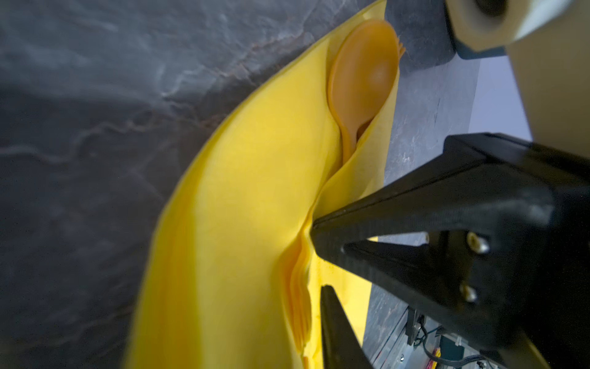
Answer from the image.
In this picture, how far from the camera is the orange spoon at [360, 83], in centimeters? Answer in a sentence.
The depth of the orange spoon at [360, 83] is 10.4 cm.
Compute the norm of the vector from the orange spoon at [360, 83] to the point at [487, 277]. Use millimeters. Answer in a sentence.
The distance from the orange spoon at [360, 83] to the point at [487, 277] is 90 mm.
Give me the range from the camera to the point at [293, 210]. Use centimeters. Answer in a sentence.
Looking through the camera, the point at [293, 210] is about 9.3 cm away.
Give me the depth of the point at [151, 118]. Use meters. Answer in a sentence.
The depth of the point at [151, 118] is 0.054 m.
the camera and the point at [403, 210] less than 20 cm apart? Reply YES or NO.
YES
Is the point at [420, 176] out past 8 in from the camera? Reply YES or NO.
NO
